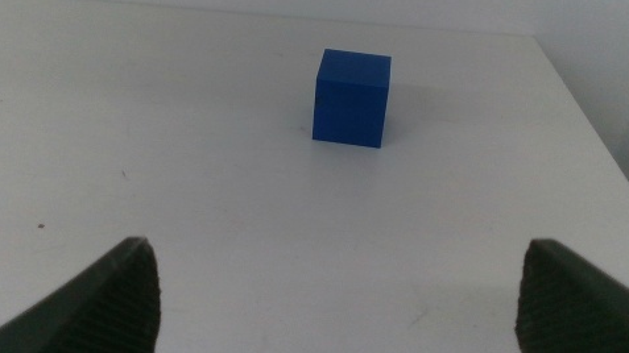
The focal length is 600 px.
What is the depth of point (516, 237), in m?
0.360
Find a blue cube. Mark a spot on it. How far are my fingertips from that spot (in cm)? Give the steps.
Where the fingertips would meet: at (344, 276), depth ≈ 11.9 cm
Blue cube: at (352, 98), depth ≈ 42.1 cm
Ahead = object depth - fingertip depth = 42.1 - 11.9 = 30.2 cm
Right of the fingertips ≈ 2.3 cm
Down from the fingertips ≈ -4.5 cm
Distance = √(ahead² + right² + down²) = √(30.2² + 2.3² + (-4.5)²) = 30.6 cm
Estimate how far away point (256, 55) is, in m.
0.560
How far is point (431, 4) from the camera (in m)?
0.637
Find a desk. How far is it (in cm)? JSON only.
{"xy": [87, 119], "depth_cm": 44.3}
